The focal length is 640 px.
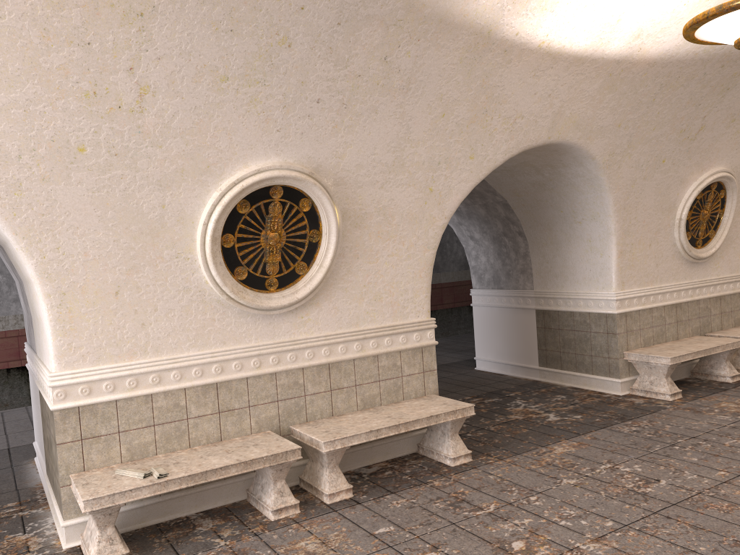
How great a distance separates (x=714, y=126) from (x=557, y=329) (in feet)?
9.92

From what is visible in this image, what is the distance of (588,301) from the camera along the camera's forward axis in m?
7.89

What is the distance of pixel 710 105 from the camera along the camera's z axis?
7.06 m

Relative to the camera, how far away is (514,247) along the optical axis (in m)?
8.84

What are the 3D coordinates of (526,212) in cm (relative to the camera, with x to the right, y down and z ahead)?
(203, -84, 832)

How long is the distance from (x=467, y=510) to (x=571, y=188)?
14.0ft

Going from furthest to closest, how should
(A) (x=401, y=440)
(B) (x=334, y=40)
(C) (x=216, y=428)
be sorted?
(A) (x=401, y=440)
(C) (x=216, y=428)
(B) (x=334, y=40)

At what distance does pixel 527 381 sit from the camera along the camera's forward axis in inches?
341

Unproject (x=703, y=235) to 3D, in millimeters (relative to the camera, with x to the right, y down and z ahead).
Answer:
(4508, -571, 8662)

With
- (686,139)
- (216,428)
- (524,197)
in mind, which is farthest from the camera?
(524,197)

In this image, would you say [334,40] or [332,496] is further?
[332,496]

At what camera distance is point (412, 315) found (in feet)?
19.8

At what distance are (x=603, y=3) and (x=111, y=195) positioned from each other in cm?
402

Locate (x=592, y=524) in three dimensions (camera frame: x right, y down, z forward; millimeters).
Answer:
(1477, 1640, 4259)

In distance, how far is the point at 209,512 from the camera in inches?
194

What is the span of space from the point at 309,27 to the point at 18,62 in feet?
5.82

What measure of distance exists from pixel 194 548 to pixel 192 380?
1.22m

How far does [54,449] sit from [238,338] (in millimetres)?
1529

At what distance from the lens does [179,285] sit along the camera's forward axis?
4838 mm

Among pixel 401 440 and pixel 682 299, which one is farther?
pixel 682 299

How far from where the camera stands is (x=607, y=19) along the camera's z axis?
17.3 ft

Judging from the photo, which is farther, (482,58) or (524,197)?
(524,197)

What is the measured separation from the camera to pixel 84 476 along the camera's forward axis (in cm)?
442
